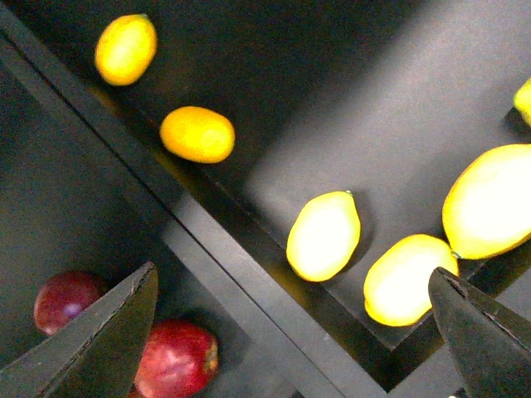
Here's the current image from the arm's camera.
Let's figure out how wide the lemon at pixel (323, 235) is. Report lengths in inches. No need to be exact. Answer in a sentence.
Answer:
To grasp the lemon at pixel (323, 235), the gripper must open about 2 in.
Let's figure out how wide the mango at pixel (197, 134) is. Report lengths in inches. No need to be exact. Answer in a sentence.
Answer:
To grasp the mango at pixel (197, 134), the gripper must open about 2 in.
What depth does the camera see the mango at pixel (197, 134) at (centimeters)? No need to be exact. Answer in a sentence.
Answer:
The range from the camera to the mango at pixel (197, 134) is 32 cm.
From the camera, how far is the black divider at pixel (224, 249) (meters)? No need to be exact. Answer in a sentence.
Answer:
The black divider at pixel (224, 249) has a depth from the camera of 0.28 m.
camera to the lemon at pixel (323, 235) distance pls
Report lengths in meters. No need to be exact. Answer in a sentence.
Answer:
Along the camera's viewing axis, the lemon at pixel (323, 235) is 0.27 m out.
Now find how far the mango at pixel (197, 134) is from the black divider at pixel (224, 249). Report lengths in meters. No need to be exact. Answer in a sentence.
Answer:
distance from the black divider at pixel (224, 249) to the mango at pixel (197, 134) is roughly 0.12 m
